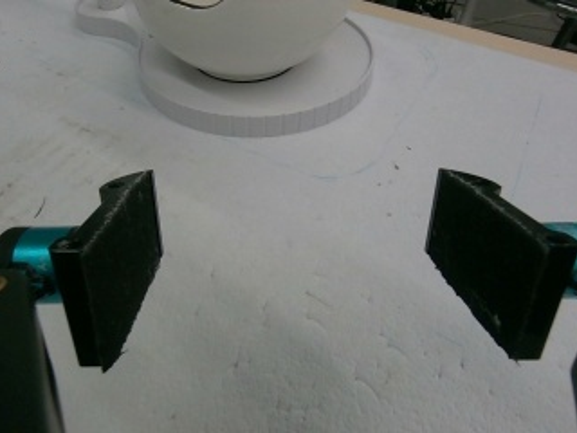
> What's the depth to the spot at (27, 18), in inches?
Its depth is about 12.8 inches.
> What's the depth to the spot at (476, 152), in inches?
Its depth is about 9.1 inches.
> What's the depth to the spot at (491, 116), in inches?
Its depth is about 10.0 inches.
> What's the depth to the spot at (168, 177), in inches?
Its depth is about 8.2 inches.
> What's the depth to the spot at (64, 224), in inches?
Its depth is about 7.3 inches.
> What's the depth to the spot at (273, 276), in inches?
Its depth is about 6.8 inches.
